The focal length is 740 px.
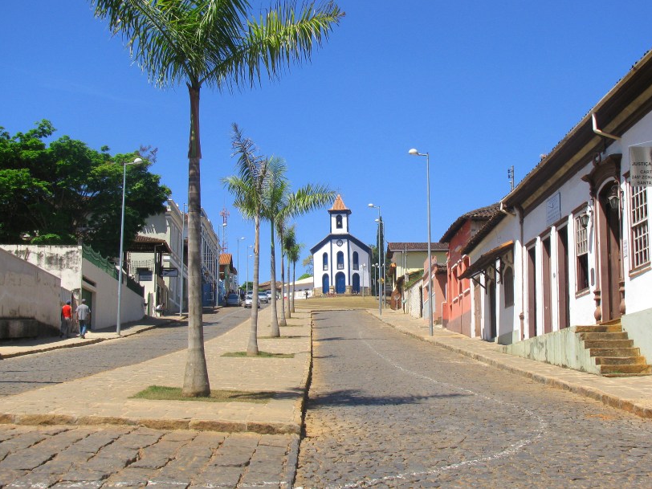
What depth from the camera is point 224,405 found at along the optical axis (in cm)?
875

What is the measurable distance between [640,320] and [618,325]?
1.07 meters

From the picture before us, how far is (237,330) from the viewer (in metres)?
35.3

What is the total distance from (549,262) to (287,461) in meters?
15.7

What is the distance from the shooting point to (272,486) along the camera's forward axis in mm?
5599

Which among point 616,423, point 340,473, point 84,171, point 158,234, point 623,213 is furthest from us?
point 158,234

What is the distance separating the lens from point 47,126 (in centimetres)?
3866

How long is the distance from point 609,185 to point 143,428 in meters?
11.8

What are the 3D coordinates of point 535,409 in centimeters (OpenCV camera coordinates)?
(278, 220, 989)

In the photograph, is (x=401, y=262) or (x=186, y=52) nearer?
(x=186, y=52)

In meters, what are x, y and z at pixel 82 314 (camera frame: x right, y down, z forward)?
(-9.35, 2.68, 28.52)

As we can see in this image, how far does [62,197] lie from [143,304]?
388 inches

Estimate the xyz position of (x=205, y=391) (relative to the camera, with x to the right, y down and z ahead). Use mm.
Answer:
(-1531, 1874, 9478)

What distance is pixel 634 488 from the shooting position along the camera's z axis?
556cm

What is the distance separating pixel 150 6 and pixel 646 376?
1021cm

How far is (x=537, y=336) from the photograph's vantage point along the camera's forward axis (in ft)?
59.3

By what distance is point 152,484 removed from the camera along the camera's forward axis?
5.48 m

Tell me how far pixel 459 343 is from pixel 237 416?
66.0 ft

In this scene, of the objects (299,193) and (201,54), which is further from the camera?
(299,193)

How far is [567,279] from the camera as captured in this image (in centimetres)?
1917

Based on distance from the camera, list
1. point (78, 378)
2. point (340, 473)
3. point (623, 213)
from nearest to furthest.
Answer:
point (340, 473)
point (78, 378)
point (623, 213)

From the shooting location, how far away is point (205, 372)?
31.5ft

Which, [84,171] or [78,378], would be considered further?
[84,171]
